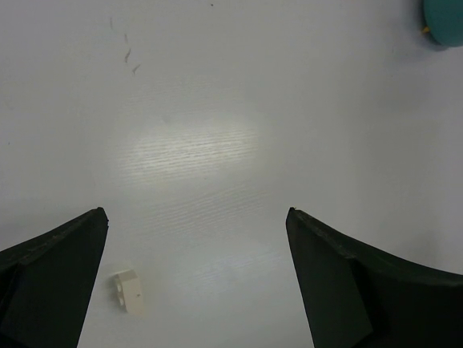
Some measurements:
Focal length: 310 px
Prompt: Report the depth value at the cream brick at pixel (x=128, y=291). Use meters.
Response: Somewhere near 0.346 meters.

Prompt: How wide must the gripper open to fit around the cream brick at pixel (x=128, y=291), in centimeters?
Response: It's about 3.1 centimeters across.

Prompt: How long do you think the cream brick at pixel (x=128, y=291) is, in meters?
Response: 0.050 meters end to end.

